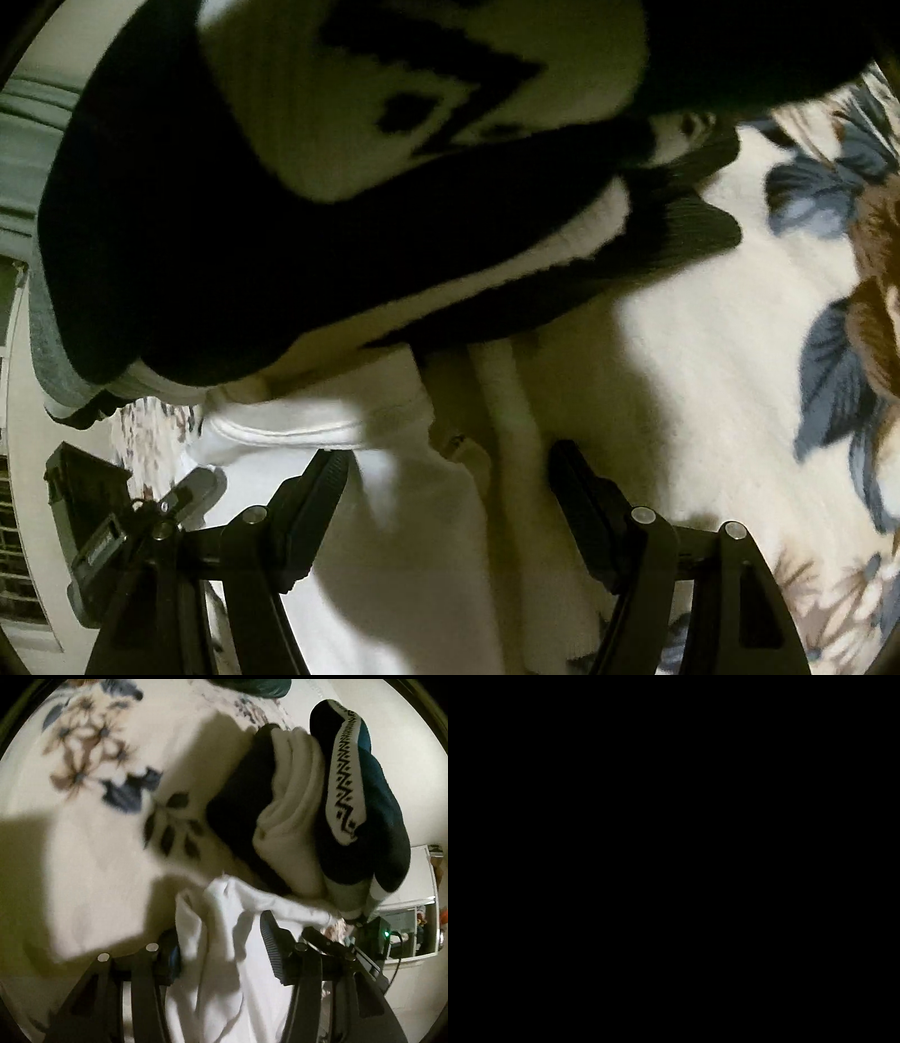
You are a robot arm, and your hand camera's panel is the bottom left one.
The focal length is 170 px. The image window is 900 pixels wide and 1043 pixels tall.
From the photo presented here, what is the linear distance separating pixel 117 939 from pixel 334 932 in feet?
1.690

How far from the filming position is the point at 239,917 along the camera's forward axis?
0.117 m

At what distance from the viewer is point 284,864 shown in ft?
0.407

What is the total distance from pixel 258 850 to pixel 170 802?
0.070 m

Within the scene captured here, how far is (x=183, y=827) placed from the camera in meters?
0.114

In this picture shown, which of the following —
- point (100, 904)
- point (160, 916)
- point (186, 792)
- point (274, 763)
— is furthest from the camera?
point (274, 763)

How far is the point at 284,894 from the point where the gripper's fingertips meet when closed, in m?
0.075

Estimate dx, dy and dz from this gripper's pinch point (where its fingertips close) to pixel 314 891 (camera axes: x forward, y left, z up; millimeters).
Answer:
(15, -85, 14)

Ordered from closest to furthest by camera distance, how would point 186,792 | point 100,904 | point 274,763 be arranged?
point 100,904
point 186,792
point 274,763

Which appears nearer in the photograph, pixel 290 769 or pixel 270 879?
pixel 290 769

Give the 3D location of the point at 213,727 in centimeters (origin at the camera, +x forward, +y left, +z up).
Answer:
(15.1, 1.4, 16.7)

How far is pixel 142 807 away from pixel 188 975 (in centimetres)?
10.6

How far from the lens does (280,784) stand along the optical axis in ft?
0.410

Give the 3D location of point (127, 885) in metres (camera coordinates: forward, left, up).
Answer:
(0.083, 0.054, -0.009)

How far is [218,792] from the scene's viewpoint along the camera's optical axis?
0.142 m

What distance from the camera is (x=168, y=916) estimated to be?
0.099 m

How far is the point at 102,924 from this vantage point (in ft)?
0.228

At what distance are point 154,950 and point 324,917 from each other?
0.162 m

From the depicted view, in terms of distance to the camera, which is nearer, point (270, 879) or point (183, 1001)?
point (183, 1001)

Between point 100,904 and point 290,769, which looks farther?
point 290,769

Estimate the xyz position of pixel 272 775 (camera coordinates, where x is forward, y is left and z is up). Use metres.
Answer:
(0.139, -0.045, 0.088)

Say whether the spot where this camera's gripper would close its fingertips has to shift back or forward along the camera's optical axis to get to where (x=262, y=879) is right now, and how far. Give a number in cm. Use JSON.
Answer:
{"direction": "forward", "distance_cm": 4.0}

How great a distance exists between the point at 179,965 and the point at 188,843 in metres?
0.079

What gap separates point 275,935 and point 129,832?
0.103 m

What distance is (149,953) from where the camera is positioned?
0.237 feet

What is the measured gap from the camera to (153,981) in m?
0.056

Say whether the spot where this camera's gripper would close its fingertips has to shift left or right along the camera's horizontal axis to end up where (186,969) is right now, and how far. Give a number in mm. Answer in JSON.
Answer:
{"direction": "left", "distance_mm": 22}
